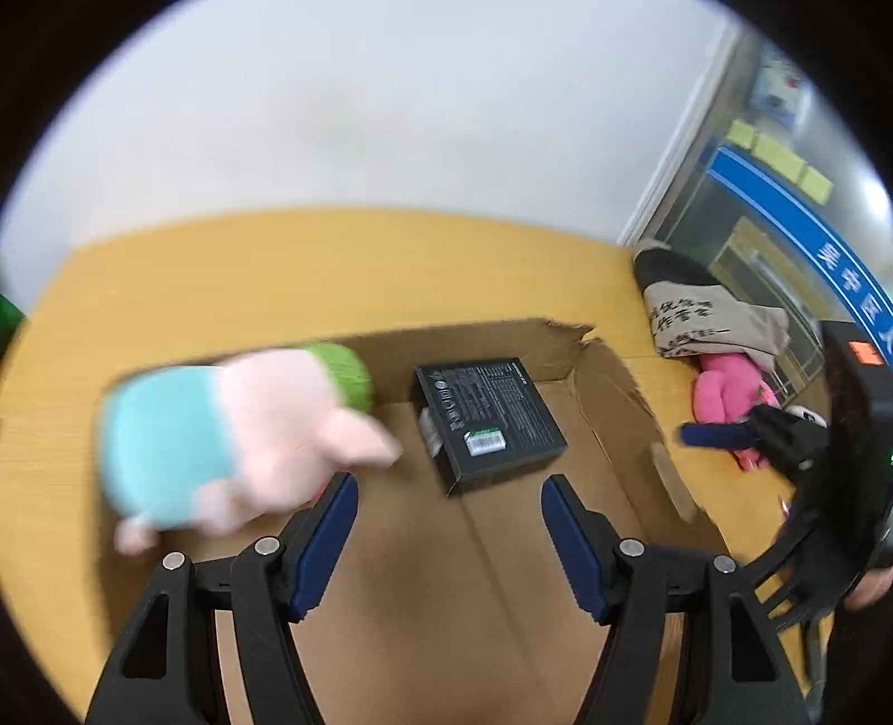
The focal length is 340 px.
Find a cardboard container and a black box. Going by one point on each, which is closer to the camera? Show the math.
Cardboard container: pixel (447, 615), depth ≈ 19.8 cm
Black box: pixel (485, 421), depth ≈ 24.9 cm
Compare the depths: 19.8 < 24.9
Answer: cardboard container
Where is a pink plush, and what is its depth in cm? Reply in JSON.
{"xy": [730, 383], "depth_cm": 38.9}
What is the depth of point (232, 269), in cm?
36.1
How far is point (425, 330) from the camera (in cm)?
26.2
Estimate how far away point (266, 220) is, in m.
0.45
